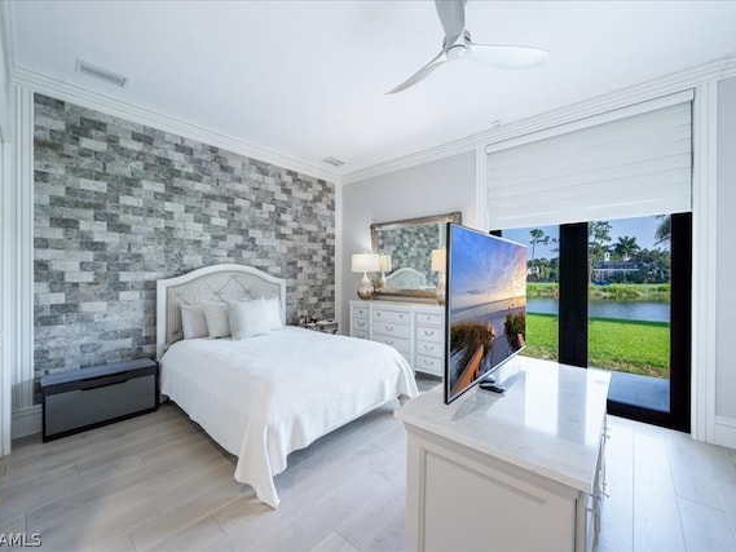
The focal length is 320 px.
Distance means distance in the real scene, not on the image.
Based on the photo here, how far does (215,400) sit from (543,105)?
3623mm

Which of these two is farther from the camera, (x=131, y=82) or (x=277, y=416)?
(x=131, y=82)

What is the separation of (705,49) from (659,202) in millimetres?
1028

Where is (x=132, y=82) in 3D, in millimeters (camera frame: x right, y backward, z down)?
(-1919, -2543, -1577)

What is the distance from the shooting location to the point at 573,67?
238 centimetres

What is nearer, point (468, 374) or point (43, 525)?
point (468, 374)

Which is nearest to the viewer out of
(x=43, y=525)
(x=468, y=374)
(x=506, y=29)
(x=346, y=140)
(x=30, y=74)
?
(x=468, y=374)

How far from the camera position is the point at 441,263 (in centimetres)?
352

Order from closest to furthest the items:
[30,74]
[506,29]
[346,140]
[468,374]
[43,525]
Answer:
1. [468,374]
2. [43,525]
3. [506,29]
4. [30,74]
5. [346,140]

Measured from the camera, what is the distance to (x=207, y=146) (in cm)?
340

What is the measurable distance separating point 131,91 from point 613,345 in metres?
4.81

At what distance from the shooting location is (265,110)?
9.76 feet

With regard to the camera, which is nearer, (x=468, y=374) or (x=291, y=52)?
(x=468, y=374)

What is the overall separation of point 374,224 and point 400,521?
346cm

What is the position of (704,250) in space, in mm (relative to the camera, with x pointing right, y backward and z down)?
(2497, -2392, -191)

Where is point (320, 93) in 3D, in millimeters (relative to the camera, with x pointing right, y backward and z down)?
(-413, -2698, -1558)

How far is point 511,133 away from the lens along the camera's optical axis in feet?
10.7

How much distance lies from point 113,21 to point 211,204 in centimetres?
171

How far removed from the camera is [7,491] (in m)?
1.75

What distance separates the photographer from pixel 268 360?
7.38 feet

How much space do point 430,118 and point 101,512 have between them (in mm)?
3739

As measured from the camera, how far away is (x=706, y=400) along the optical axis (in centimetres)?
237

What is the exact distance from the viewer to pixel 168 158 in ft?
10.3
